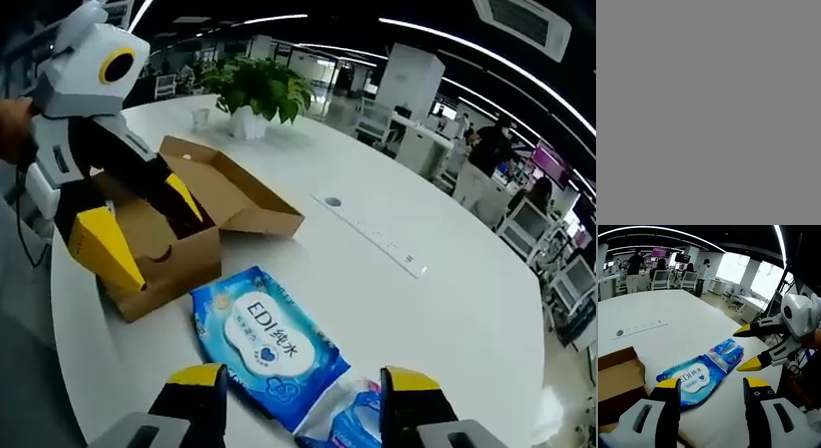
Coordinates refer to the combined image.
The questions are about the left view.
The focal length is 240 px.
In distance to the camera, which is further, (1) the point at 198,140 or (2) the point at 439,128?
(2) the point at 439,128

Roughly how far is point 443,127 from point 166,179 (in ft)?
18.925

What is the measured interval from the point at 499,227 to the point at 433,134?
1.739 m

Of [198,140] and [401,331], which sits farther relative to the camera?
[198,140]

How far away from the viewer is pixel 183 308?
263mm

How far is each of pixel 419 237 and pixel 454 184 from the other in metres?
2.561

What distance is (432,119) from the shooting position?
432.5 cm

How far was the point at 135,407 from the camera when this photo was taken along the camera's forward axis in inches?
5.77

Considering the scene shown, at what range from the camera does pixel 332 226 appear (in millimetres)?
467

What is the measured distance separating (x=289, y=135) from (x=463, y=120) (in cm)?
553.7

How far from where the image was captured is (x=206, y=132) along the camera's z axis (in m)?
0.798

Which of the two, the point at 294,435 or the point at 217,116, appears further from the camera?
the point at 217,116

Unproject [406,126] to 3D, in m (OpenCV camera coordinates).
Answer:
(1.464, -1.405, 2.831)

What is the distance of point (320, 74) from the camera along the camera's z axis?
526.7cm

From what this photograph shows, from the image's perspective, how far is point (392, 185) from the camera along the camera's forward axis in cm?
71.6

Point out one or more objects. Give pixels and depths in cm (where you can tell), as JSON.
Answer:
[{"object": "open brown cardboard shoe box", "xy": [186, 221]}, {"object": "large wet-wipe pack", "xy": [269, 345], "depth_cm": 21.9}, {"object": "smaller blue pack", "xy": [364, 434], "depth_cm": 13.6}, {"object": "cable slot strip", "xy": [375, 232]}, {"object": "round white table", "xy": [427, 282], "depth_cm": 39.5}, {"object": "potted green plant", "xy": [253, 93], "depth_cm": 63.9}]

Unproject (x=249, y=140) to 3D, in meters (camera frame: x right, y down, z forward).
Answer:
(-0.170, -0.297, 0.783)

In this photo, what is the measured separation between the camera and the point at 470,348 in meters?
0.285
